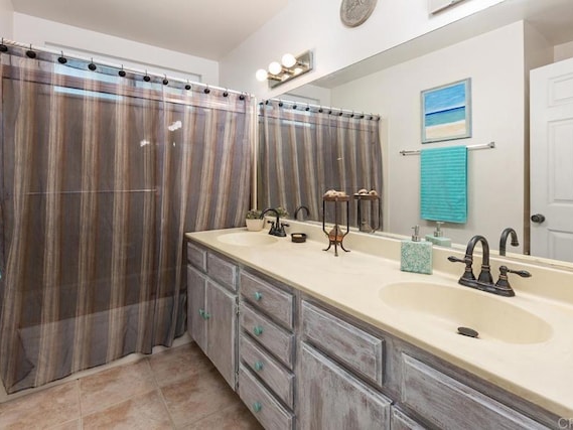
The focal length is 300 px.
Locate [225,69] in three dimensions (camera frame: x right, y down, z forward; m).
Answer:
(-0.60, -1.40, 2.95)

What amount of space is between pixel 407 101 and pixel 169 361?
85.0 inches

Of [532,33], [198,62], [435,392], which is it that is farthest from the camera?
[198,62]

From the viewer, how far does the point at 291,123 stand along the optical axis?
7.28 ft

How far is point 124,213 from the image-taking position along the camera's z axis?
1.97 meters

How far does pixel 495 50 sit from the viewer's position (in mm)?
1127

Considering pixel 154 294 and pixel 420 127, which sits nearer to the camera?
pixel 420 127

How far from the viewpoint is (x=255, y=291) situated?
4.48 ft

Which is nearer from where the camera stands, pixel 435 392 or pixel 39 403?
pixel 435 392

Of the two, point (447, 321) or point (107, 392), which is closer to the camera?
point (447, 321)

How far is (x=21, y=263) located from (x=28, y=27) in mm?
1766

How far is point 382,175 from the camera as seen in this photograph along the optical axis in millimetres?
1549

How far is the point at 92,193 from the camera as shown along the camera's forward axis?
1.87 metres

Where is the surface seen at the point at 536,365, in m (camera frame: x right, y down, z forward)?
(0.50, 0.30, 0.60)

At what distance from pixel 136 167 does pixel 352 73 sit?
1.46m

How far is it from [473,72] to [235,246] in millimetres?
1386

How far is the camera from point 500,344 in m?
0.68

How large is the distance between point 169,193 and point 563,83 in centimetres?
205

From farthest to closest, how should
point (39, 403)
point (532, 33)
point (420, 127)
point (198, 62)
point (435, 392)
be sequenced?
point (198, 62), point (39, 403), point (420, 127), point (532, 33), point (435, 392)

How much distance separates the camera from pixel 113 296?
6.45 ft

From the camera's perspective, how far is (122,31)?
2.47 m

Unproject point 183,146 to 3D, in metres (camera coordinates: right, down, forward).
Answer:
(-0.72, -0.48, 2.13)

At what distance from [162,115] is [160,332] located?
58.8 inches
